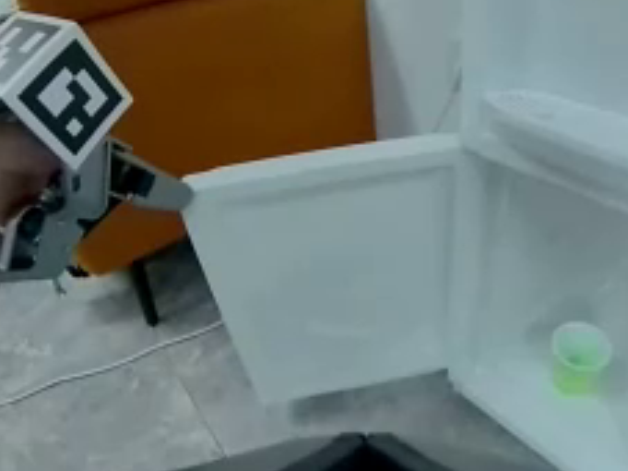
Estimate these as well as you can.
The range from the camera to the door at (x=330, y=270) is 42.4 centimeters.
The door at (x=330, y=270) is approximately 25.0 centimeters in width.
